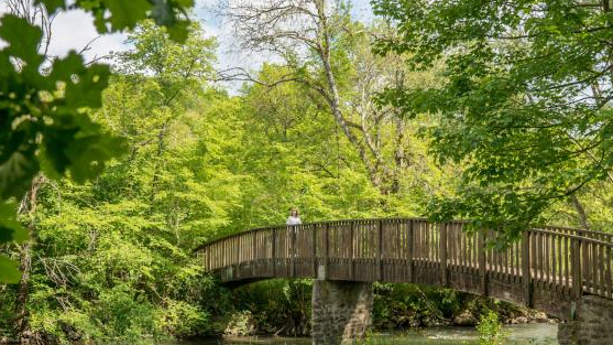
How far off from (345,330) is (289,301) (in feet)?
17.8

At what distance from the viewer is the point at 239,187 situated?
2341 centimetres

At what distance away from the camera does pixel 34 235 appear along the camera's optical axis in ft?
59.3

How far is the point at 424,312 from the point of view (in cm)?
2399

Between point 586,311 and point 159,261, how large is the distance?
12659 millimetres

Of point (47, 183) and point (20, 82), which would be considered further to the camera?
point (47, 183)

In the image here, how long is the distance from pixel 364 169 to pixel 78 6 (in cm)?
2418

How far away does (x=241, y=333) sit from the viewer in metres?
22.5

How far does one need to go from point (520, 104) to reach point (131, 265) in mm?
12868

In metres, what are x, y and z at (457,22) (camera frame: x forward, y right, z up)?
(9.42, 1.99, 1.97)

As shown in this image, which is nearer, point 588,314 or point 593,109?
point 593,109

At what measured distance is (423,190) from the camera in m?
21.8

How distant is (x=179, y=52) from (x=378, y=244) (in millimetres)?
10400

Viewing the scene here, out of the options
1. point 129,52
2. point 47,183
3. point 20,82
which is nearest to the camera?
point 20,82

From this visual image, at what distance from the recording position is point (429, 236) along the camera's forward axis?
15.0 m

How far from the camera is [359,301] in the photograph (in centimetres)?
1808

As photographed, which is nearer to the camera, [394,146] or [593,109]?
[593,109]

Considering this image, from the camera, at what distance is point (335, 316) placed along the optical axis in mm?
17709

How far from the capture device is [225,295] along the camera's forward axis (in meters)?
22.9

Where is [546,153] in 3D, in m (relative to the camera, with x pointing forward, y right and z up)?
(7.92, 2.67, 0.21)

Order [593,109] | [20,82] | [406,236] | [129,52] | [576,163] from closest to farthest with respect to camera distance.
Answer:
[20,82]
[593,109]
[576,163]
[406,236]
[129,52]

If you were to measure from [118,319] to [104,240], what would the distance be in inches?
101

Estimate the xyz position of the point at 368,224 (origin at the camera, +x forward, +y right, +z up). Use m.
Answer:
(16.57, 1.43, -1.20)
